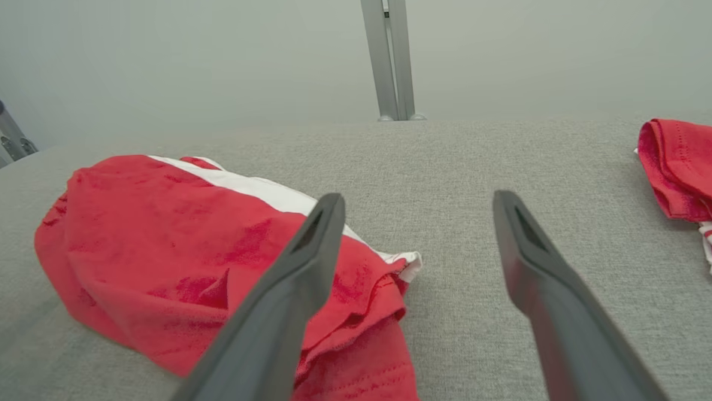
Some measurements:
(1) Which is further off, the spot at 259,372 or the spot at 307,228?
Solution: spot at 307,228
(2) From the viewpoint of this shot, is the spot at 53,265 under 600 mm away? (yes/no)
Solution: yes
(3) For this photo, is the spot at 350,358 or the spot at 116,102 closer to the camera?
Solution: spot at 350,358
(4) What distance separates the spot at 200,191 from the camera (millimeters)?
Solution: 281
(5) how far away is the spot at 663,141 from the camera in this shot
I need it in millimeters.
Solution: 252
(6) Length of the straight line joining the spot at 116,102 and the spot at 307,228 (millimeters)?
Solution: 1015
